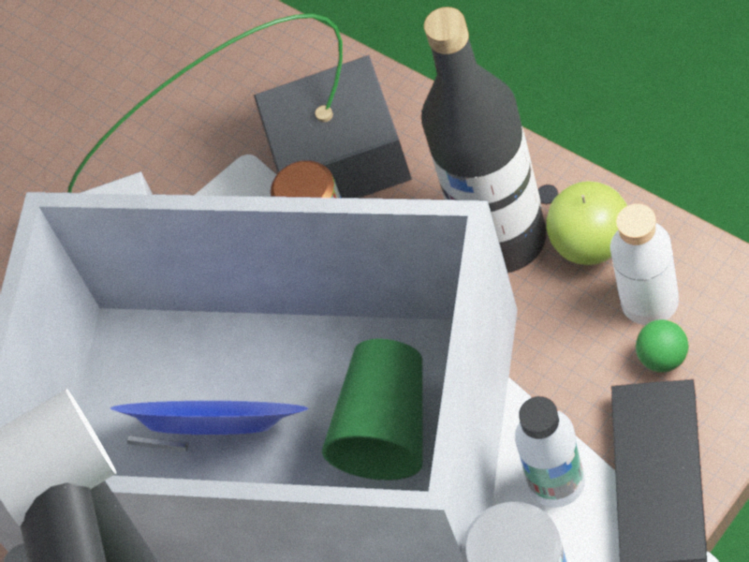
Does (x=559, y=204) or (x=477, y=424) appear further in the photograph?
(x=559, y=204)

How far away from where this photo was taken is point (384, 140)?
1875 mm

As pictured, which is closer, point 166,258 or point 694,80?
point 166,258

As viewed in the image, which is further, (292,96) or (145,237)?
(292,96)

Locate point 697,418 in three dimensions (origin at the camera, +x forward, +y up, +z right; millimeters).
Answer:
(1745, -109, 255)

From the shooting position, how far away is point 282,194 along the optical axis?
178.5 cm

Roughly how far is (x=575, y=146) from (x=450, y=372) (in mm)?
1369

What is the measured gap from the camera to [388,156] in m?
1.891

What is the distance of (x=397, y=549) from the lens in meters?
1.652

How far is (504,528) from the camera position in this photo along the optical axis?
1624 mm

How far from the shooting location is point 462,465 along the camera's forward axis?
5.358 feet

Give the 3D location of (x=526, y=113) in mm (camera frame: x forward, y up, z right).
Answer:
(3002, 227, 207)

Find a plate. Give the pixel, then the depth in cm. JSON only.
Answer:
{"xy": [209, 421], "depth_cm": 170.8}

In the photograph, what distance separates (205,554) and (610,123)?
4.581 ft

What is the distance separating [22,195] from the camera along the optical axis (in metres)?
2.004

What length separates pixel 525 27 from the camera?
121.12 inches

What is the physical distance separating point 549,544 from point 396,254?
0.938 feet

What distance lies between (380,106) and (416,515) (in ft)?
1.445
